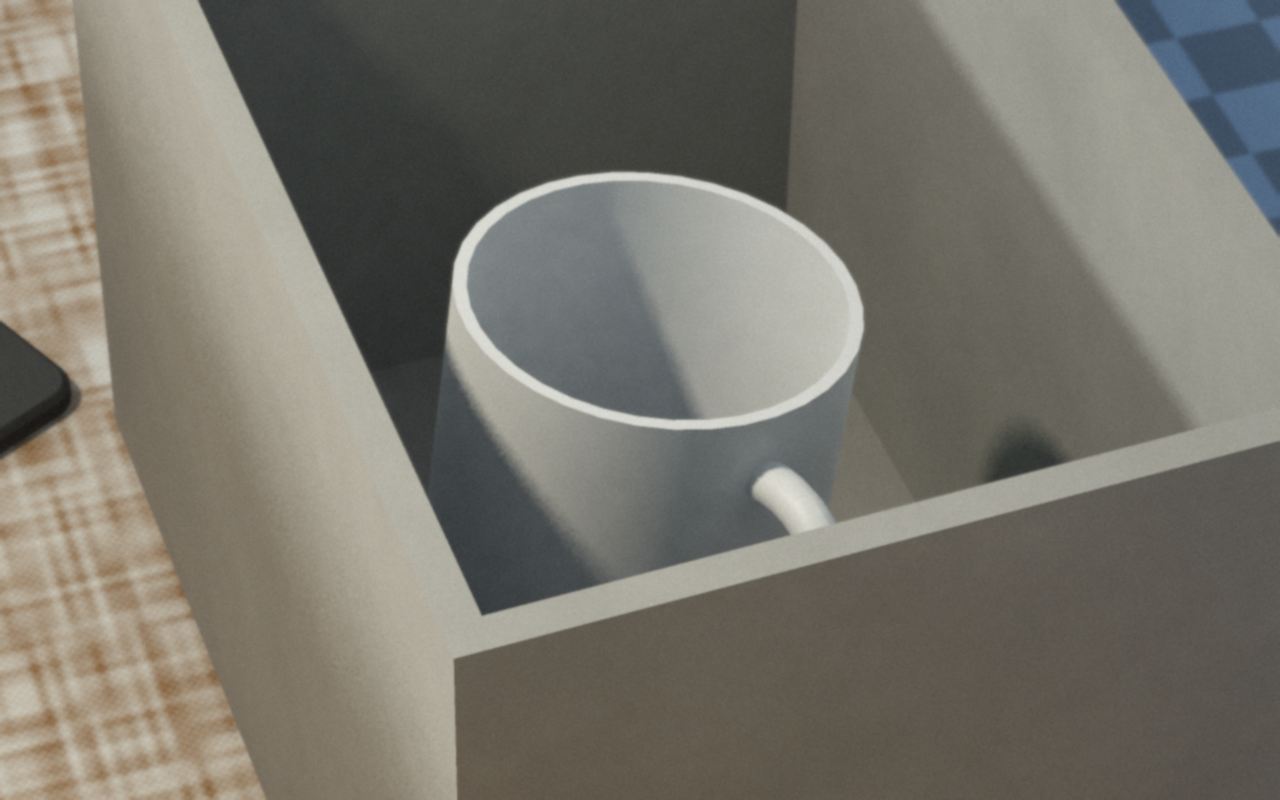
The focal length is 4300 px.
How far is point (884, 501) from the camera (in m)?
1.145
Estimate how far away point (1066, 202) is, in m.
0.988
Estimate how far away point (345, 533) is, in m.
0.887
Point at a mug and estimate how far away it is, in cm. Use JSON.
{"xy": [639, 342], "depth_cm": 101.2}
